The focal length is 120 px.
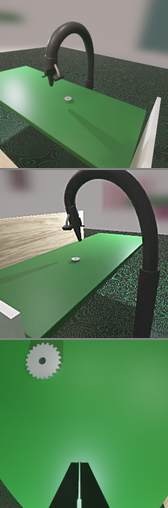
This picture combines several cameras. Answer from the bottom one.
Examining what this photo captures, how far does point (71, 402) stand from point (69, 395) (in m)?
0.01

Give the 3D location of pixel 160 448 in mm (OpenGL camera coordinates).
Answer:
(151, -48, -202)

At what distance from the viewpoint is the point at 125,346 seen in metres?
0.14

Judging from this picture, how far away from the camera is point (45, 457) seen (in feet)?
0.74

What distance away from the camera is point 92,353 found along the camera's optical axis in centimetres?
14.7

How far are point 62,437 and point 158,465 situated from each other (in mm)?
213

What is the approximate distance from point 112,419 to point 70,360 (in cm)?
10.8

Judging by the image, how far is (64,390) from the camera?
172 mm

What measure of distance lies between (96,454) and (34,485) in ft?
0.64

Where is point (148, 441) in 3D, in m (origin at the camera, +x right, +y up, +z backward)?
(0.116, -0.031, -0.197)

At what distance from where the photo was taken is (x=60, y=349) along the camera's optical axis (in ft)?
0.48

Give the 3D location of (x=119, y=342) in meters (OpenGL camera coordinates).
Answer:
(0.051, 0.112, -0.138)

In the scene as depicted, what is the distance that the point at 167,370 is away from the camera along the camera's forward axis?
14.5cm

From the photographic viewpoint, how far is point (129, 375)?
156 millimetres

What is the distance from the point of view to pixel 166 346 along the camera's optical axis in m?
0.13

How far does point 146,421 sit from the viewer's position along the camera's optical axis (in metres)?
0.18

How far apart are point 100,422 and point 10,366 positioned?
17.6 centimetres
